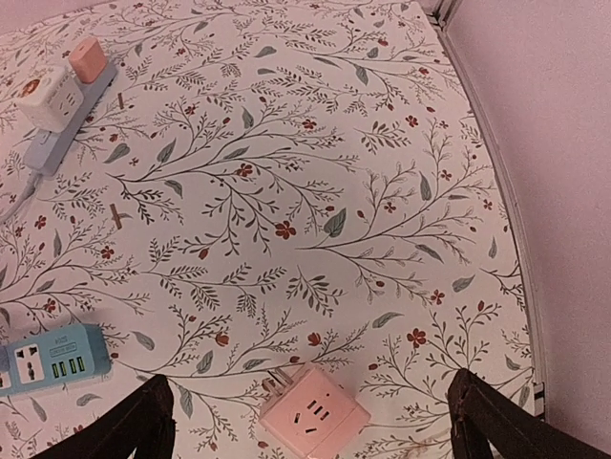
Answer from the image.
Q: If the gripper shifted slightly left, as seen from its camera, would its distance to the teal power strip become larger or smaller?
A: Smaller.
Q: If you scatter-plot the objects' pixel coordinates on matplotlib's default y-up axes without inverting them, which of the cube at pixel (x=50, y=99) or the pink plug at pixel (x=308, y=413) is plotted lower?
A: The cube.
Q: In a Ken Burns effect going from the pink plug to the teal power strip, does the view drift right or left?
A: Left.
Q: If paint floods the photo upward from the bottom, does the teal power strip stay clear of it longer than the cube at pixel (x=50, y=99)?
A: No.
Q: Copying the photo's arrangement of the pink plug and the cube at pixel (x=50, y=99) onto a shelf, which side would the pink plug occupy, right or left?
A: Right.
